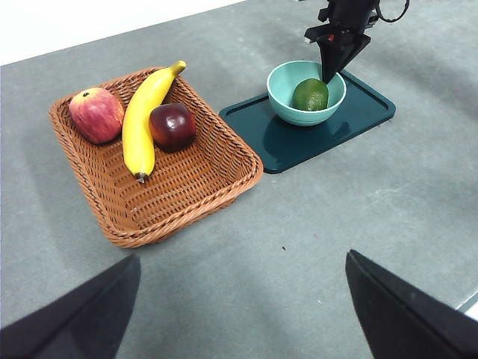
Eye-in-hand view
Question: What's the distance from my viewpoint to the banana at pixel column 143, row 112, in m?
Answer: 0.489

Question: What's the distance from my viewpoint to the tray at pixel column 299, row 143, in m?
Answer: 0.521

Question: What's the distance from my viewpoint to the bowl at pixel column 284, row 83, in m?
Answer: 0.555

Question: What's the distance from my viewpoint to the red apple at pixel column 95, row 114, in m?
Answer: 0.463

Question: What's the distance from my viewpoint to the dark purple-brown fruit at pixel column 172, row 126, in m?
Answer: 0.459

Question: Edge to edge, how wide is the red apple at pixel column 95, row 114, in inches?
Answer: 2.8

